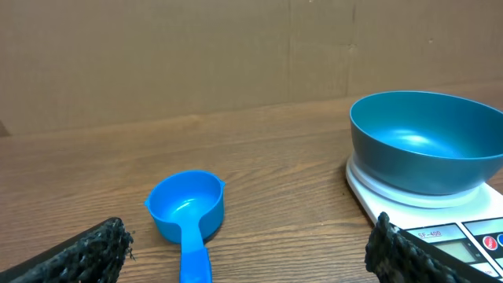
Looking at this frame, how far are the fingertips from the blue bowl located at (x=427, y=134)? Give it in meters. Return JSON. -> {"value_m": 0.36}
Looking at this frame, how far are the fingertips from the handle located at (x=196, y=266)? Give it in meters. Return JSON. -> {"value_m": 0.14}
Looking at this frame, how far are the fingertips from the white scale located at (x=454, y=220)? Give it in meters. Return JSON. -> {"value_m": 0.27}
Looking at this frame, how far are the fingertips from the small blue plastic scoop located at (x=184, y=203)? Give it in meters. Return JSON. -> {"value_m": 0.26}
